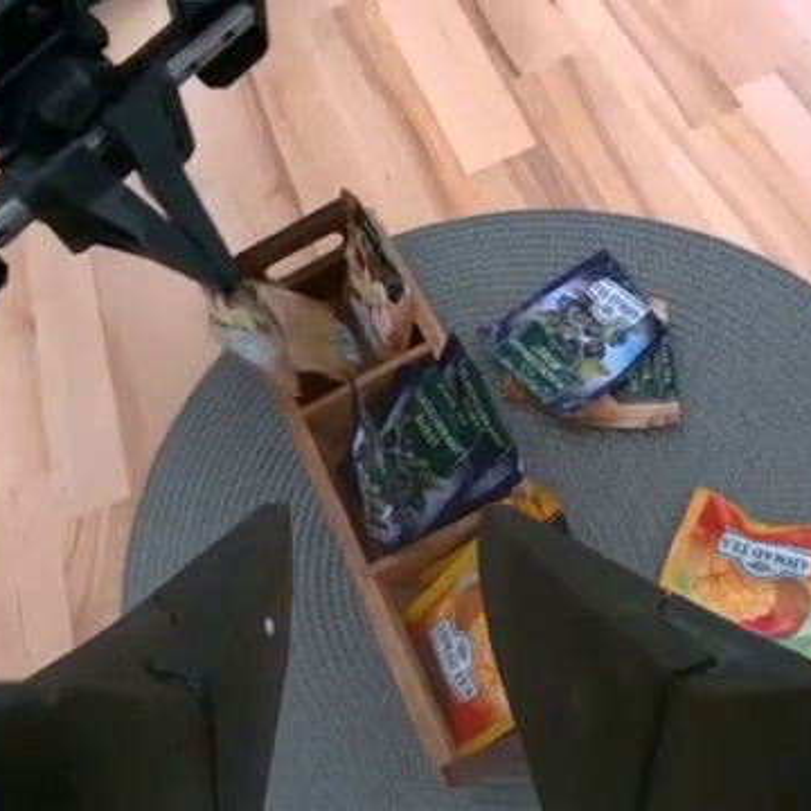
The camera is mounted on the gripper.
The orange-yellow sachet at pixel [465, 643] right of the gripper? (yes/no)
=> Yes.
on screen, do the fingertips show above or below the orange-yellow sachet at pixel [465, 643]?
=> Above.
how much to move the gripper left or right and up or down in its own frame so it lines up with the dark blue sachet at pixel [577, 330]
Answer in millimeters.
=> right by 106 / down by 27
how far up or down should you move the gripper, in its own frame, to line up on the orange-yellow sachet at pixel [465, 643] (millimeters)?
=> down by 122
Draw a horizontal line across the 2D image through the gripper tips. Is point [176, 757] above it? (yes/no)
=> No.
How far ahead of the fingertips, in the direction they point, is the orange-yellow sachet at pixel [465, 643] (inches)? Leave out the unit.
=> 5.1
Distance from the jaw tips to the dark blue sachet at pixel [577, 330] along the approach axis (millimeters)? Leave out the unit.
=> 230
